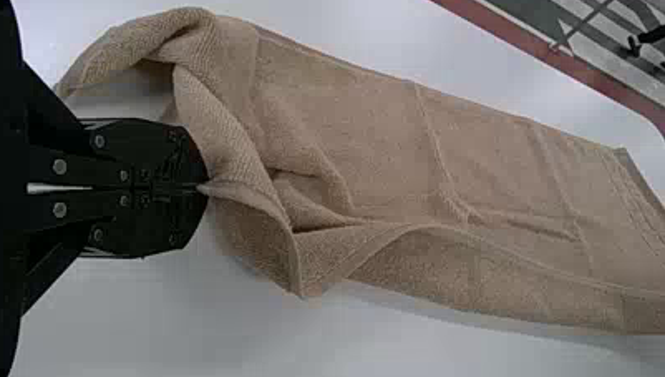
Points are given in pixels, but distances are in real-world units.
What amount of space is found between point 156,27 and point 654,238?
67.1 cm

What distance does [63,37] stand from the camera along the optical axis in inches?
11.60

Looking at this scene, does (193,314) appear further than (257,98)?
No

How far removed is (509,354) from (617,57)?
4.767 metres

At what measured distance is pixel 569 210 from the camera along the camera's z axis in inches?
18.03

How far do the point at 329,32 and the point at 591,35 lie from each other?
4.566 metres

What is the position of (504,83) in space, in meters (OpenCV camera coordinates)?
(0.264, -0.160, 0.549)

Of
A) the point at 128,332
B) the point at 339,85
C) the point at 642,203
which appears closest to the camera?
the point at 128,332

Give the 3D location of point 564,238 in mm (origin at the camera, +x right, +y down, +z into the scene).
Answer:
(281, 60, 435)

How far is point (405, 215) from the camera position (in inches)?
13.95

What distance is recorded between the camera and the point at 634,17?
5068mm

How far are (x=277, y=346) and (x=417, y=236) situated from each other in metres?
0.164

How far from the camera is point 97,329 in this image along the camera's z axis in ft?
0.708

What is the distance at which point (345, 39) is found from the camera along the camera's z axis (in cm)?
44.2

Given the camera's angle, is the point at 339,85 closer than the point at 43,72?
No

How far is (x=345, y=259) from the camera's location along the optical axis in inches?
11.53

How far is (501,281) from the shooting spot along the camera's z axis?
36.9cm

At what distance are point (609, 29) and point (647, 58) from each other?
588 millimetres

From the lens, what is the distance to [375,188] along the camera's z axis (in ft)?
1.159

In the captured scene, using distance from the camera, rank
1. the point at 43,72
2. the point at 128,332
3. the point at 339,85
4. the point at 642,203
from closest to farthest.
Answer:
the point at 128,332 → the point at 43,72 → the point at 339,85 → the point at 642,203

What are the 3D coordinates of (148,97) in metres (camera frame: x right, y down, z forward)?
(-0.159, -0.079, 0.307)

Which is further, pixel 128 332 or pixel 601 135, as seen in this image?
pixel 601 135

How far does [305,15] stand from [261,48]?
4.25 inches
